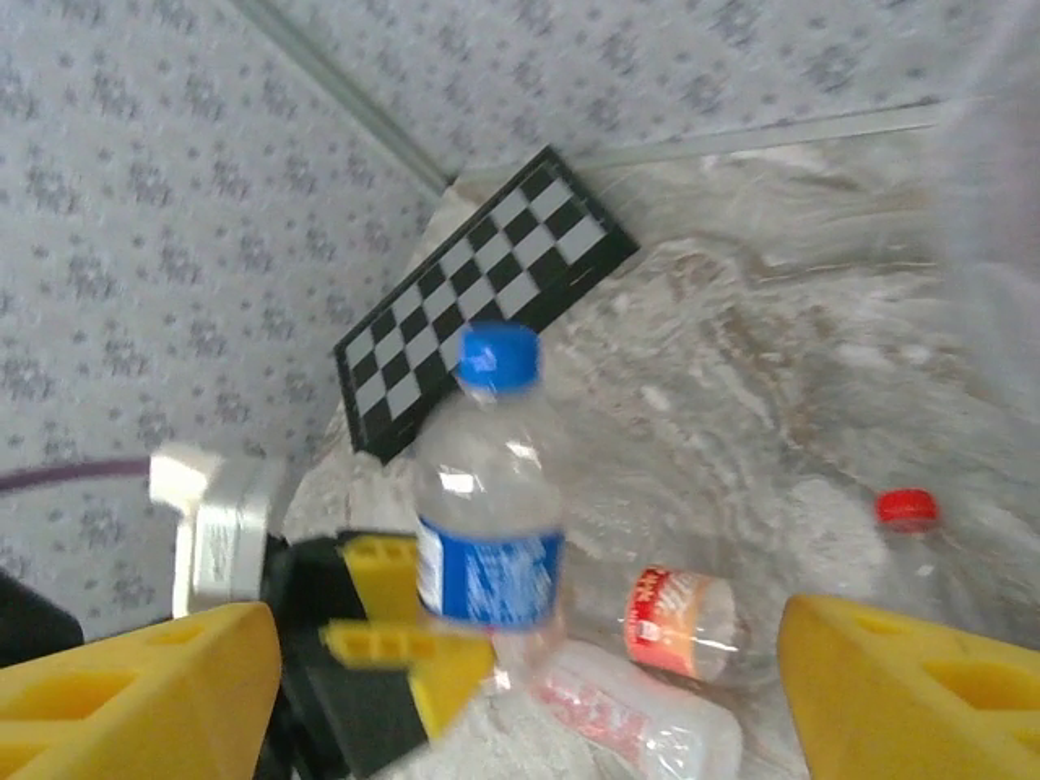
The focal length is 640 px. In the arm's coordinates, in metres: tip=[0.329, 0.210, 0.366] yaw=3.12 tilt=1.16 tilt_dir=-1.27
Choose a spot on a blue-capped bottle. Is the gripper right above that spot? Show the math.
Blue-capped bottle: pixel (489, 502)
Spot straight below the gripper: (921, 769)
Offset right in the picture: about -0.079 m
Offset up in the picture: about 0.075 m
Picture right, in the arm's axes = (cos(yaw), sin(yaw)) = (cos(3.12), sin(3.12)) = (-1.000, 0.022)
Picture up, in the arm's axes = (-sin(yaw), cos(yaw)) = (-0.022, -1.000)
Move = offset right * picture right + offset up * picture up = -0.079 * (-1.000, 0.022) + 0.075 * (-0.022, -1.000) = (0.077, -0.077) m
Target = tip + move = (0.329, 0.210) + (0.077, -0.077) = (0.406, 0.133) m
Length of the move = sqrt(0.077^2 + (-0.077)^2) = 0.109 m
Lined up (within 0.02 m)? 0.109 >= 0.02, so no
